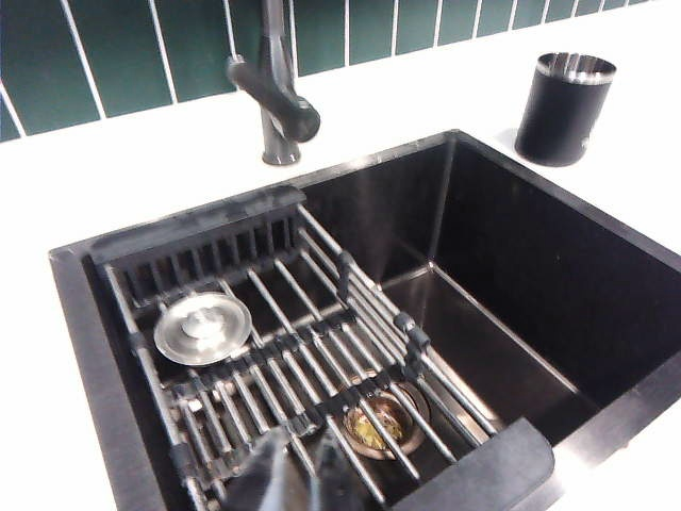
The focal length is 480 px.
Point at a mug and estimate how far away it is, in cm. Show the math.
Location: (564, 96)
Endpoints: (549, 166), (580, 53)
Span in pixels = √((580 - 549)² + (166 - 53)²) = 117 px
Actual span ≈ 13.3 cm
Distance = focal length · actual span / span in pixels = 480 · 13.3 / 117 = 54.6 cm
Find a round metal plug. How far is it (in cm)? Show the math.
Location: (202, 328)
Endpoints: (158, 349), (245, 309)
Span in pixels = √((245 - 158)² + (349 - 309)²) = 96 px
Actual span ≈ 8.5 cm
Distance = focal length · actual span / span in pixels = 480 · 8.5 / 96 = 42.5 cm
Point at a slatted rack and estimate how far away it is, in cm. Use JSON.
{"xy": [278, 350], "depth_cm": 44.7}
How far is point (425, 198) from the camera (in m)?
0.66
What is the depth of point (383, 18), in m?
0.64
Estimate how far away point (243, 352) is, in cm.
45.6
